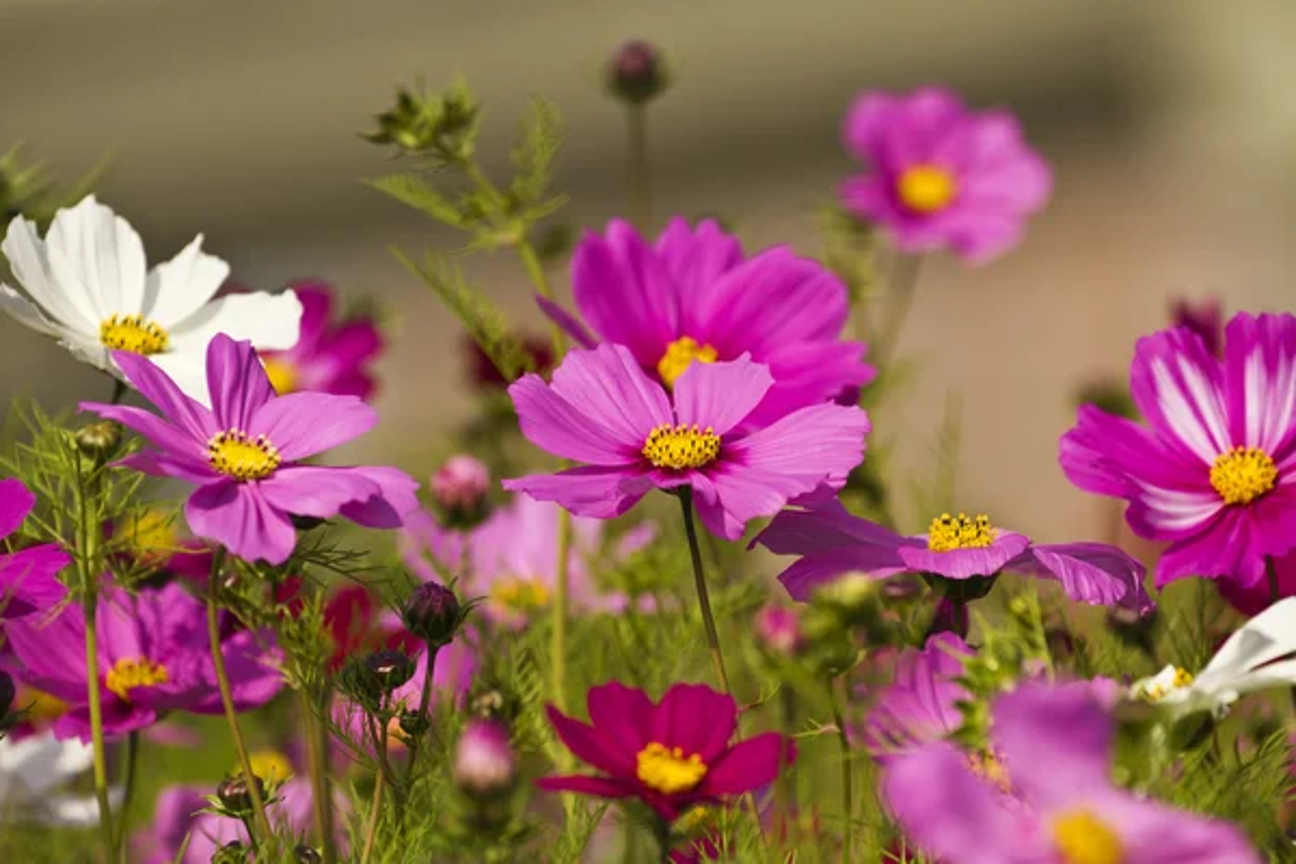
The range from the camera to the magenta cosmos flower near (945, 556) is 58.1 centimetres.
The flower bud near (484, 761) is roughly 1.2 centimetres across.
Between the yellow disc floret near (681, 448) and the magenta cosmos flower near (945, 556), the physically larger object is the magenta cosmos flower.
As far as I can tell, the yellow disc floret near (681, 448) is 59.9 centimetres from the camera.
